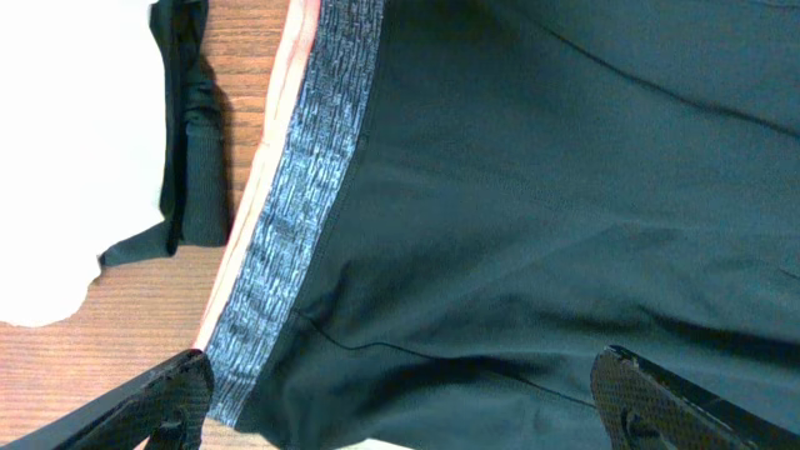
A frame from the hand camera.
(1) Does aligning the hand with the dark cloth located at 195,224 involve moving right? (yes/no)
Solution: no
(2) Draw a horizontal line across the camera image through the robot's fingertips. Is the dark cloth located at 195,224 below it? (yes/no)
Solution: no
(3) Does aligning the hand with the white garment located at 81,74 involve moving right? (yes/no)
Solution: no
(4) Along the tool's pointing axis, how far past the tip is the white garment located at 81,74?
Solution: 11 centimetres
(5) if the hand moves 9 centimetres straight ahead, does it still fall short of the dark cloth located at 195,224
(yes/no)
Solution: yes
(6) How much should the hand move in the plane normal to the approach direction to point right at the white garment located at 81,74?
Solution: 14 centimetres left, 5 centimetres up
